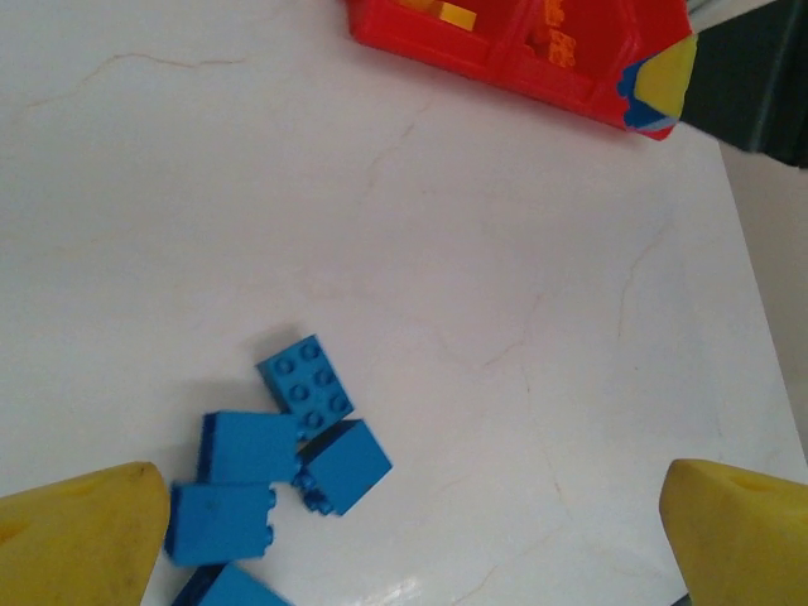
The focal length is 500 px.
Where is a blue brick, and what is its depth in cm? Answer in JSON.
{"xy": [298, 375], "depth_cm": 26.0}
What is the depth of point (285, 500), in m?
0.260
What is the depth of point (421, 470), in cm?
30.8
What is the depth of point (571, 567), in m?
0.357
